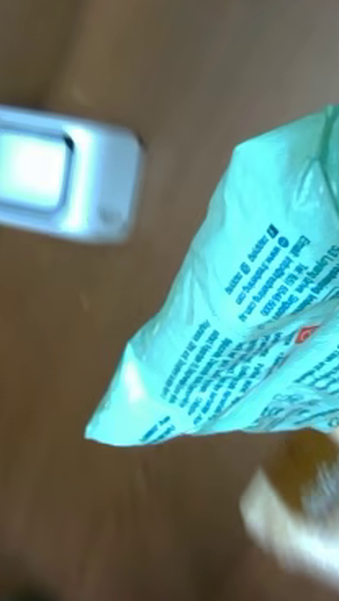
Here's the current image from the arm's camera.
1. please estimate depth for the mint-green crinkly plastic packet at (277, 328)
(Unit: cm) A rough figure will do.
10
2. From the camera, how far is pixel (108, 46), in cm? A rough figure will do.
46
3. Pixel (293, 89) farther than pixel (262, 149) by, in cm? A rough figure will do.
29
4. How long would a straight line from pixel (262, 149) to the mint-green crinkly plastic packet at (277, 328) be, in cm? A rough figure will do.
3
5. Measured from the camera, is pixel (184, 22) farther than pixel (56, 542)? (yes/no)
No
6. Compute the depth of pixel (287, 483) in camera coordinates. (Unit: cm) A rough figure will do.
42
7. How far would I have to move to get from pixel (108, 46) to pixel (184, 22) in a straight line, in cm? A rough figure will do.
8
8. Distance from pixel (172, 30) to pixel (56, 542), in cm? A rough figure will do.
51
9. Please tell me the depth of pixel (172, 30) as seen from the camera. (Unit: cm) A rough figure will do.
42
